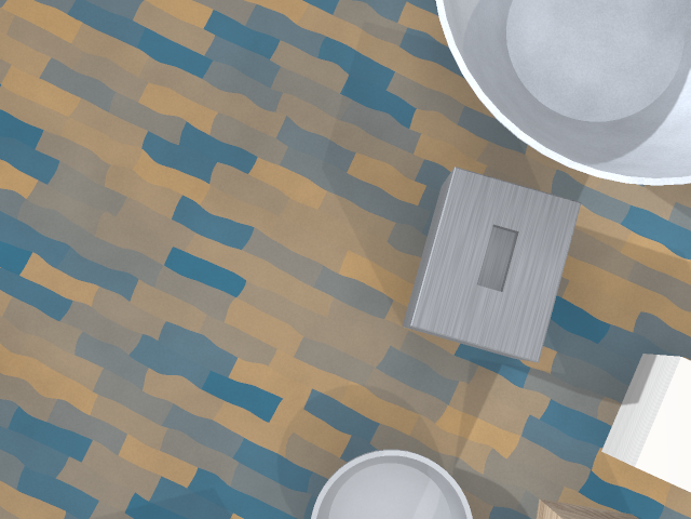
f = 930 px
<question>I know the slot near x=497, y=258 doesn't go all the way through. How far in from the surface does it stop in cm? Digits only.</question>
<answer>0.6</answer>
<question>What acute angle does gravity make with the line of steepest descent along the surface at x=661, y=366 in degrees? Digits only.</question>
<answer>0</answer>
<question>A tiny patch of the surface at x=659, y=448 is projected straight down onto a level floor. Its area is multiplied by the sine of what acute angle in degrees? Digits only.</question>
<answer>90</answer>
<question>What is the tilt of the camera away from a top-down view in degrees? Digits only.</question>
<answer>4</answer>
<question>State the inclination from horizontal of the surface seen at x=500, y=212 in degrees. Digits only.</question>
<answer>0</answer>
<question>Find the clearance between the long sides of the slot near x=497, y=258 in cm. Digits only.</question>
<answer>1.0</answer>
